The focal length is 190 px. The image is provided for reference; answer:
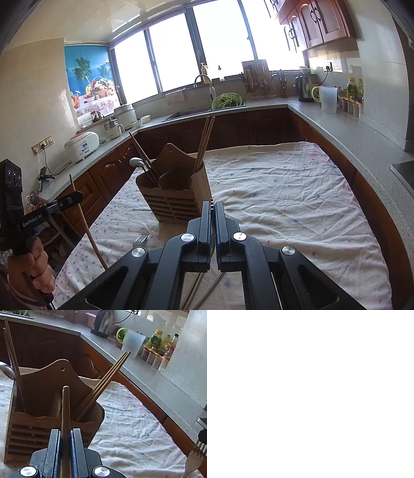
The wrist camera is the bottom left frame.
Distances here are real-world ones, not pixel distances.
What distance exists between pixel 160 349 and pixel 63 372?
47.52 inches

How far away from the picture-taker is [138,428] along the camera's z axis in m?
0.596

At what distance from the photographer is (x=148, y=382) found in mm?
879

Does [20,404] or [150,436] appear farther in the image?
[150,436]

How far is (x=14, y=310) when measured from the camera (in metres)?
1.233

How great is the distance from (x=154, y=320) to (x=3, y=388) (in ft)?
4.492

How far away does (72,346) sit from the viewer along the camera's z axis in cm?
138.7

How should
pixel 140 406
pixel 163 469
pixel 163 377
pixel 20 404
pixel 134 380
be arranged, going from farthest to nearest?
pixel 163 377 > pixel 134 380 > pixel 140 406 > pixel 163 469 > pixel 20 404

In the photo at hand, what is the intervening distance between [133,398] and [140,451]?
29.7cm

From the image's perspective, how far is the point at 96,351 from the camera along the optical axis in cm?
117.4

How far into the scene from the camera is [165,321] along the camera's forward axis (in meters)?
1.401

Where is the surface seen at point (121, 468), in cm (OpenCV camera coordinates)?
(4.5, 16.4, 41.2)

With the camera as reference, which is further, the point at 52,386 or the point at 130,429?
the point at 130,429

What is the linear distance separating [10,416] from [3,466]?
4.21 inches

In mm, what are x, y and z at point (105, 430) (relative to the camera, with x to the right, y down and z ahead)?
(8, 97, 511)

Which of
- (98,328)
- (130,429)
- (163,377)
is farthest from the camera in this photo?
(98,328)

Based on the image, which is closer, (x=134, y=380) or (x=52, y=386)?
(x=52, y=386)

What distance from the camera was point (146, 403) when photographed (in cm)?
82.2

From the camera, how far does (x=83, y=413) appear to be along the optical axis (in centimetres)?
33.7

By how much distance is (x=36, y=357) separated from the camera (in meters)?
1.299

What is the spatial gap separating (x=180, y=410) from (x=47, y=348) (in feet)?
3.215

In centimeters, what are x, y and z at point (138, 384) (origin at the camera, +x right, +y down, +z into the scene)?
(15.6, -4.1, 85.7)

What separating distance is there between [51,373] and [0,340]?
3.417 feet
